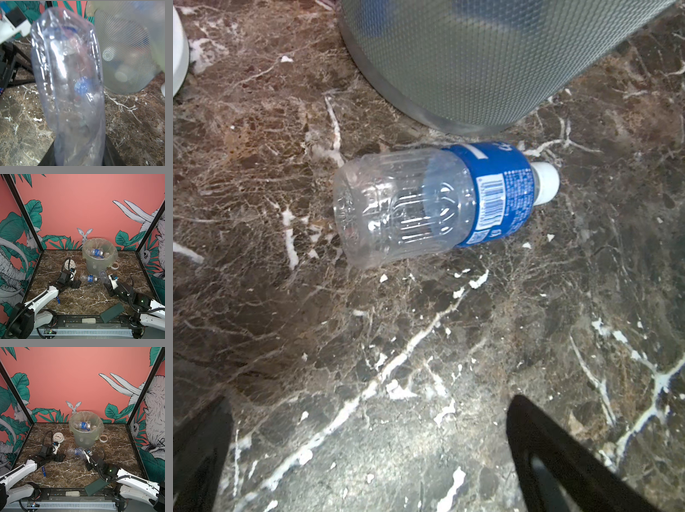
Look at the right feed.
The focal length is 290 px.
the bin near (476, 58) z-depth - 0.186 metres
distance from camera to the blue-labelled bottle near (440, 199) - 0.167 metres
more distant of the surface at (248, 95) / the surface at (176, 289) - the surface at (248, 95)
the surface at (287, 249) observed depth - 0.176 metres
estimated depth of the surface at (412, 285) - 0.213 metres
